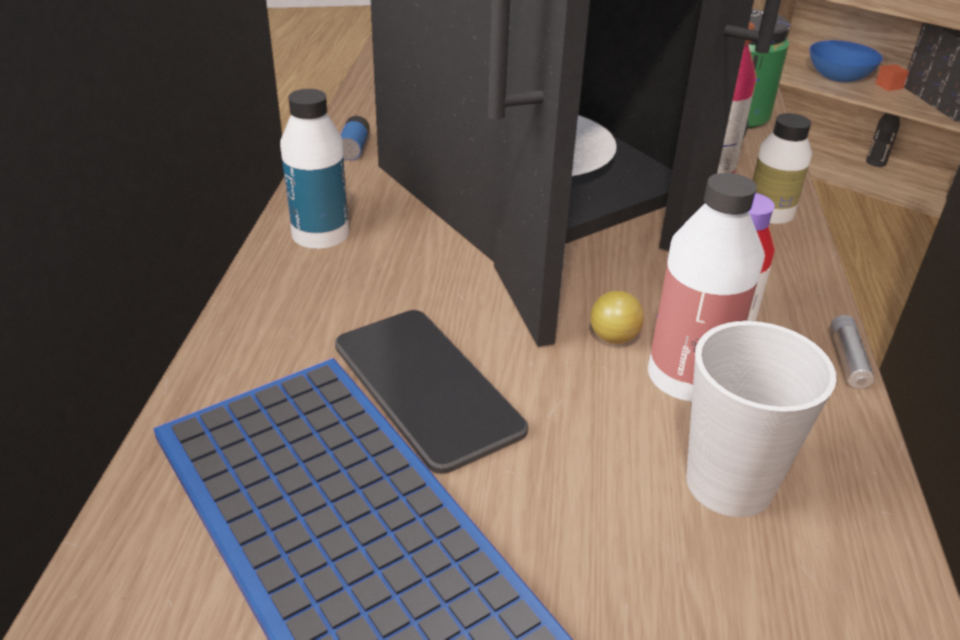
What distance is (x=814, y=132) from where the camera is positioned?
239.6 cm

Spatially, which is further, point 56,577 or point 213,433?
point 213,433

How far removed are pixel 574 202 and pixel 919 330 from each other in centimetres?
84.6

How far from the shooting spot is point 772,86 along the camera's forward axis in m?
0.948

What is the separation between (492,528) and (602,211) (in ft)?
1.182

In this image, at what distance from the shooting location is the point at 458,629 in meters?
0.462

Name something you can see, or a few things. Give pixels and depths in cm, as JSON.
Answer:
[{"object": "battery", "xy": [354, 137], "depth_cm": 88.2}, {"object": "bottle", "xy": [706, 280], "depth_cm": 56.8}]

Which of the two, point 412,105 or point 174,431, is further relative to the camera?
point 412,105

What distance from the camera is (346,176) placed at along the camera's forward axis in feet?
2.853

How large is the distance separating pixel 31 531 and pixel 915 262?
179.4 centimetres

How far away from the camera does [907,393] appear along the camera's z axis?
141.7cm

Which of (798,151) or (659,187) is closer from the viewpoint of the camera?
(798,151)

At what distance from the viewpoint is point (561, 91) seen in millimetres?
543

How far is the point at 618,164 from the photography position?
87.1 centimetres

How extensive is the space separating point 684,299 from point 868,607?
0.692 feet

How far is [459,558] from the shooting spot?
498 mm

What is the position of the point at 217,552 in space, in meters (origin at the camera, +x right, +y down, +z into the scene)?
(-0.152, 0.134, 0.516)

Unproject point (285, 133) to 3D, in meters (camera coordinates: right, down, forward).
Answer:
(-0.157, -0.151, 0.723)
